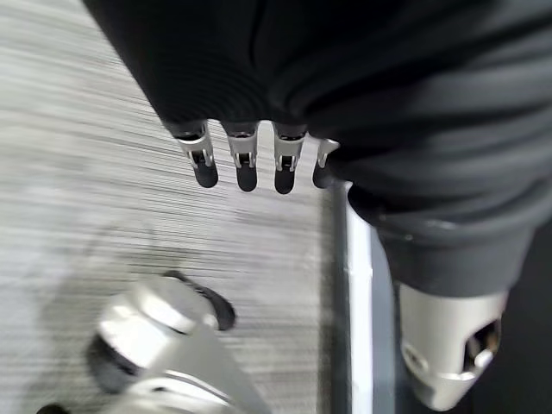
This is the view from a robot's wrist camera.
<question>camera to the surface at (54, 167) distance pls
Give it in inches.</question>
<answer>20.1</answer>
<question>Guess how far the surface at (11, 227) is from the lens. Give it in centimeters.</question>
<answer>47.4</answer>
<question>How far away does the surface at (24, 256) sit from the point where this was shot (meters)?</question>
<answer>0.476</answer>
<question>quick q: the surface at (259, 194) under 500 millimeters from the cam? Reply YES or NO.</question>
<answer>NO</answer>
